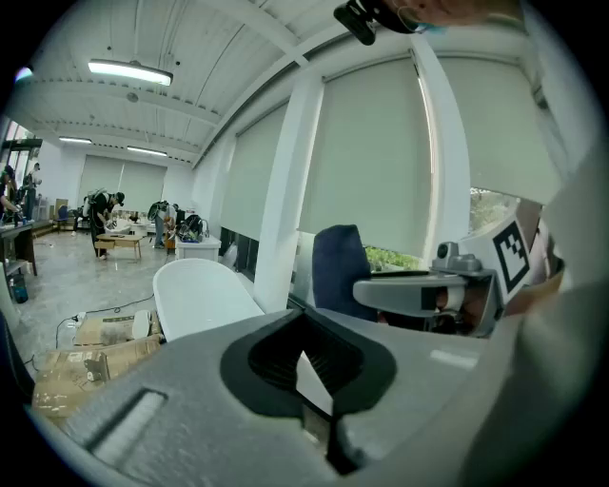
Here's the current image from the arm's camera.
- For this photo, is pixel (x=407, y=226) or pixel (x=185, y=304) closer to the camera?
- Pixel (x=407, y=226), by the look of it.
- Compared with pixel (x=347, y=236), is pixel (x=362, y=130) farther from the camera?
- yes
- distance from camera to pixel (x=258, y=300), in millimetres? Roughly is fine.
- The depth is 1058 mm.
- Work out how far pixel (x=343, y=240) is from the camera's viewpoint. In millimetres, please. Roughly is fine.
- 154 mm or so.
